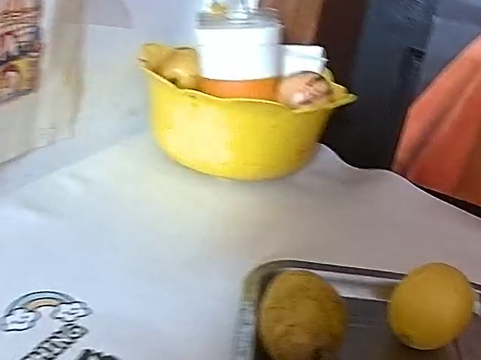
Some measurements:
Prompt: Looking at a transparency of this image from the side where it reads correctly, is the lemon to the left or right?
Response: Right

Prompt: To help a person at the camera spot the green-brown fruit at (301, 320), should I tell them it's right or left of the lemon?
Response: Left

